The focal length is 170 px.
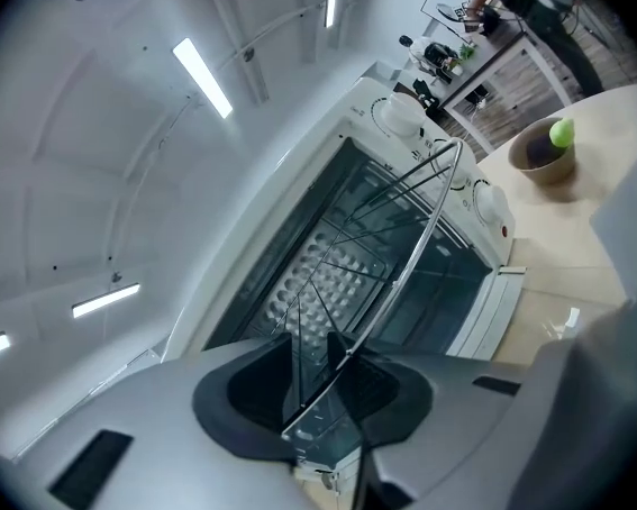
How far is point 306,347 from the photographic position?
38.7 centimetres

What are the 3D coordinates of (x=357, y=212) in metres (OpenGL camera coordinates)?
(0.063, 0.067, -0.264)

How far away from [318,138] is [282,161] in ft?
0.11

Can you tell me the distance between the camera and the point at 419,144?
12.4cm

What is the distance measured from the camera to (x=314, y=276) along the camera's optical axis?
38.0 cm

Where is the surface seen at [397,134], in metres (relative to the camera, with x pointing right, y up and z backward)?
(0.069, 0.103, -0.121)

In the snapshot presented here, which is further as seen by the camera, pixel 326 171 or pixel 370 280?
pixel 370 280

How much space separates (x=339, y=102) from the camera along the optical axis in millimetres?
116

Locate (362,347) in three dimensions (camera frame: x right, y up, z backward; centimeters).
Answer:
(2.2, -4.5, -7.7)

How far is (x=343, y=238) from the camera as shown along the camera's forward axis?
374 mm

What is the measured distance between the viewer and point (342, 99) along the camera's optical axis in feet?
0.38

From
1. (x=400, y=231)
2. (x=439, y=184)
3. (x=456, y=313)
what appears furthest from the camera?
(x=400, y=231)

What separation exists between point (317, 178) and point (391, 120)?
0.08 m

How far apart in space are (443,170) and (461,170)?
17mm

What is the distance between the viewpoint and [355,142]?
5.06 inches

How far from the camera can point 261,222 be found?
0.11 meters

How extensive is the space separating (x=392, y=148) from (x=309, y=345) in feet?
1.36

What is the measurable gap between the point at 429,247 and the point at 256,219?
0.700 feet

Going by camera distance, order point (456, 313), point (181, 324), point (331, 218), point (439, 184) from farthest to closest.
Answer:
point (331, 218) → point (456, 313) → point (439, 184) → point (181, 324)

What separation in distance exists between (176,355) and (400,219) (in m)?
0.27

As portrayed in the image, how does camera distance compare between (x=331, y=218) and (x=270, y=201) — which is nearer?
(x=270, y=201)

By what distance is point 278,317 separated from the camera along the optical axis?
37.8 cm
